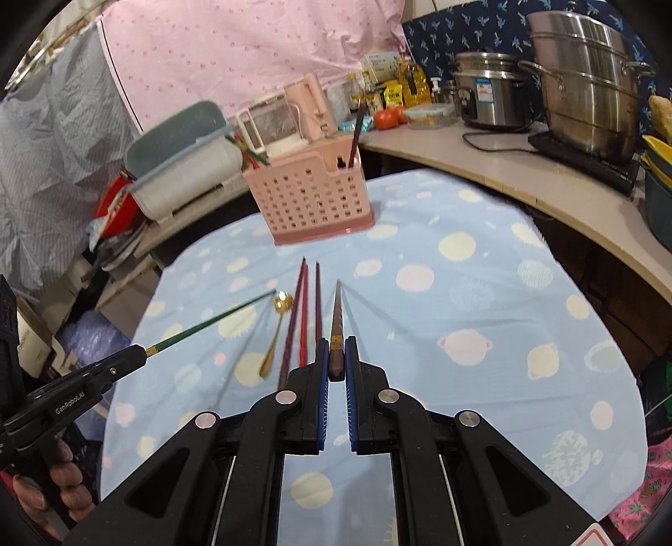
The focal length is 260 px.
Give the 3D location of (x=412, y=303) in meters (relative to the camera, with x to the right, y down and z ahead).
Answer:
(0.082, 0.022, 0.279)

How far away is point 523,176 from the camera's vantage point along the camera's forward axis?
1.188 ft

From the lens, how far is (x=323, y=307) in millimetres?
313

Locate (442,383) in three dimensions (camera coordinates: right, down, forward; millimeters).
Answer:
(91, 88, 201)

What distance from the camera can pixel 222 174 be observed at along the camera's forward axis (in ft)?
2.34

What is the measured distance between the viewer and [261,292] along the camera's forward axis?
370 millimetres

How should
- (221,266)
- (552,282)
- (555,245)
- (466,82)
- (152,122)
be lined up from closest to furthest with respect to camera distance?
(552,282) → (555,245) → (221,266) → (466,82) → (152,122)

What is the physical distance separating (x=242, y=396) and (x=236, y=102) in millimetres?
1029

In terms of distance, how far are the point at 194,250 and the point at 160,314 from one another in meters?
0.23

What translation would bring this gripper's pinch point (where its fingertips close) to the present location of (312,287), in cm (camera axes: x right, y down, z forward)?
(-3.5, -3.1, 21.9)

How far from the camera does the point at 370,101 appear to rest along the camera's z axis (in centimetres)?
91.1

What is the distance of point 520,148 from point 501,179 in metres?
0.21

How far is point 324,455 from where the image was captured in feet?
0.60

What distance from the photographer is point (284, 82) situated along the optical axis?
2.675 feet

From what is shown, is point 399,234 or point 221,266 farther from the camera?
point 221,266

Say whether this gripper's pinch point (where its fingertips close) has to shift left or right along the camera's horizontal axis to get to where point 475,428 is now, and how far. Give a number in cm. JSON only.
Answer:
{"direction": "right", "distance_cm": 3.7}

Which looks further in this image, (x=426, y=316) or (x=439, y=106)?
(x=439, y=106)

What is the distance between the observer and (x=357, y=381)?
83 mm

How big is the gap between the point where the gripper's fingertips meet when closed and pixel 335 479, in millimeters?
124

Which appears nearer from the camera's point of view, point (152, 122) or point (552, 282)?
point (552, 282)

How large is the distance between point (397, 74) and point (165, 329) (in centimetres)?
136.0

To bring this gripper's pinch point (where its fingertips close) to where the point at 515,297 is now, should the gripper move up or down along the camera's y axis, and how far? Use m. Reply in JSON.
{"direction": "up", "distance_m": 0.021}

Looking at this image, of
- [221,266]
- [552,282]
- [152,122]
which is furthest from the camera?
[152,122]

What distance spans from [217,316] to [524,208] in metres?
0.54

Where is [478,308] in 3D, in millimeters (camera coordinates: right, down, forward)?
(148, 27, 246)

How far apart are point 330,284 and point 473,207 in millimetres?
276

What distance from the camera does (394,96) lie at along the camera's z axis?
2.792 feet
